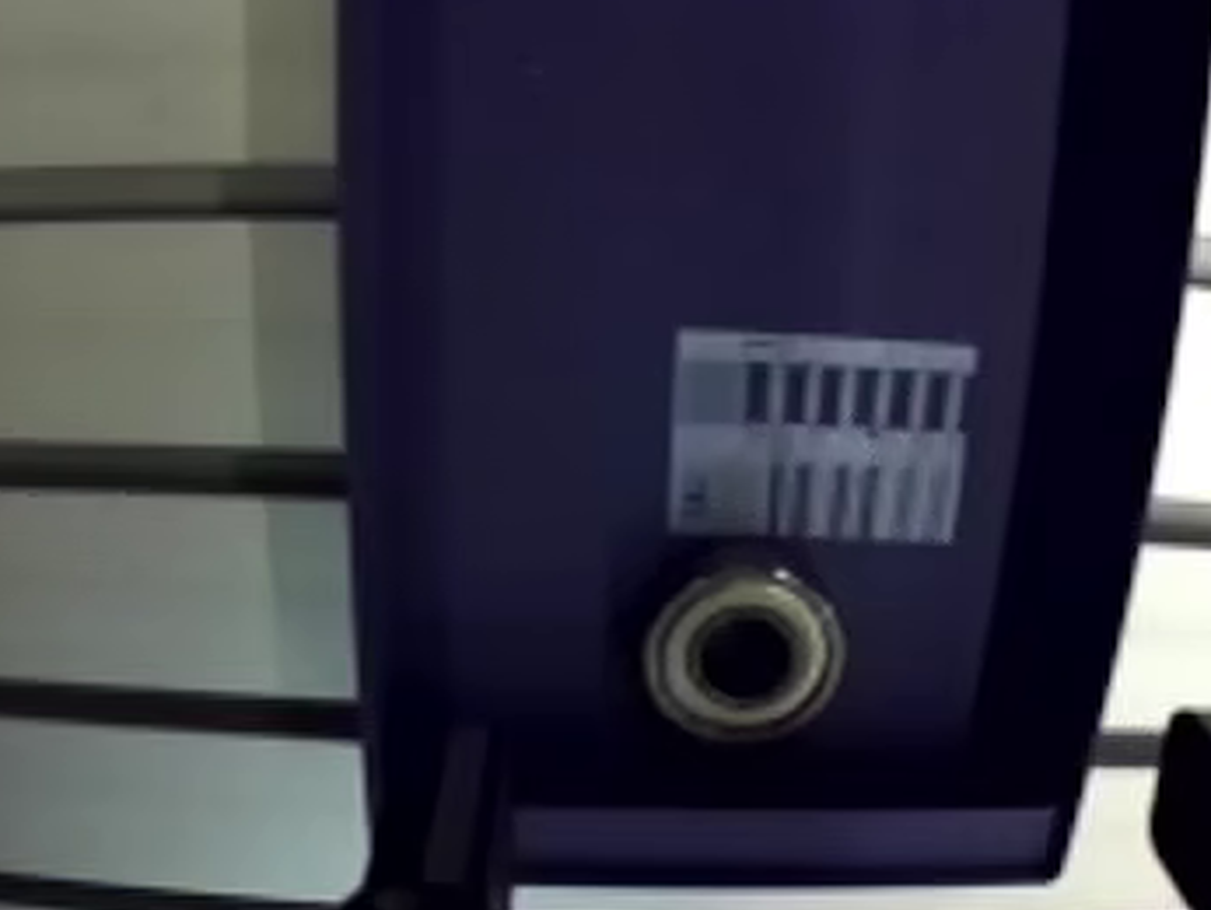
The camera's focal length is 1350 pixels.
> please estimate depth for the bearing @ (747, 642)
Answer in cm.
About 23cm
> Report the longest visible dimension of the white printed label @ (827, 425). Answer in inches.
About 2in
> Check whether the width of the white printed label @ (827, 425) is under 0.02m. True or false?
False
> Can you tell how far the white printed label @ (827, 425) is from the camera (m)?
About 0.22m
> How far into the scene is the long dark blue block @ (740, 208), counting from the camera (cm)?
About 20cm
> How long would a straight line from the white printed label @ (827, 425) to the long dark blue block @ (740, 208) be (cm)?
About 4cm
